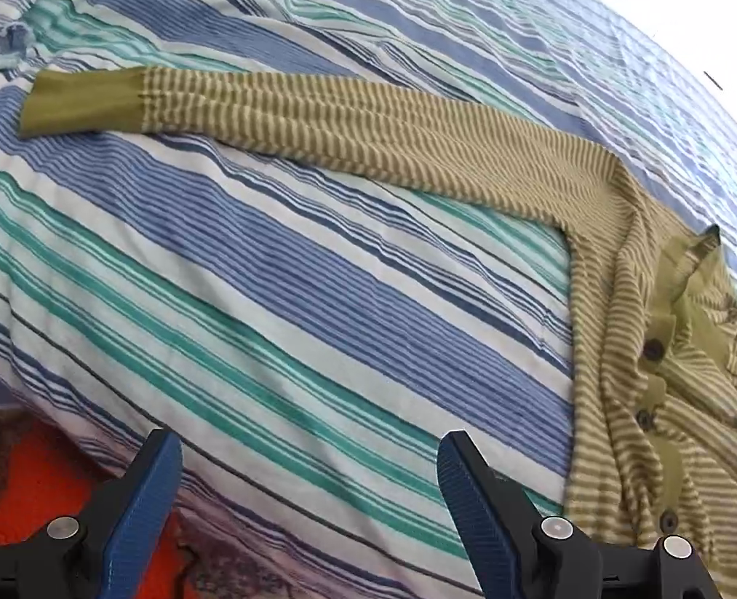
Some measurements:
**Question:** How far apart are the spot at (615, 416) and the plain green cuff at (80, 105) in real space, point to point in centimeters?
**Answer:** 39.5 cm

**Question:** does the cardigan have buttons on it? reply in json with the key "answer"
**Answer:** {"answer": "yes"}

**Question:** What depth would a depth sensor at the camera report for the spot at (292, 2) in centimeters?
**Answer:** 38.2 cm

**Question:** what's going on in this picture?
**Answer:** a striped, buttoned garment with one sleeve stretched out is lying on a blue, green and white striped sheet, with two gripper fingers in the foreground.

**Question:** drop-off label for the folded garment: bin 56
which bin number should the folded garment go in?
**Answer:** bin 56

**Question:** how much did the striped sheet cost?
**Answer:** i can't tell its price from the photo.

